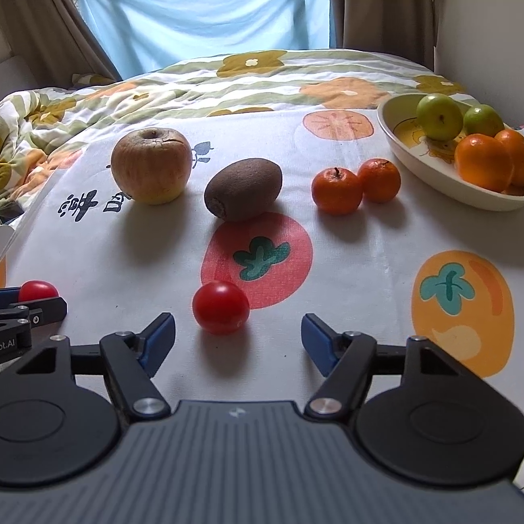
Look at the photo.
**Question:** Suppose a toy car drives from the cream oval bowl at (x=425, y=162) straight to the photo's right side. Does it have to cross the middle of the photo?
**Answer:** no

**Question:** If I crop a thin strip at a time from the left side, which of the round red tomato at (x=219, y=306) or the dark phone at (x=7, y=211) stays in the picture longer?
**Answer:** the round red tomato

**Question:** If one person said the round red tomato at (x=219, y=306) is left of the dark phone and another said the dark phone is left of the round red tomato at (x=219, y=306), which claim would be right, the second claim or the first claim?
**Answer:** the second claim

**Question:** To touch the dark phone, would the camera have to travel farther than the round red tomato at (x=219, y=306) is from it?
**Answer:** yes

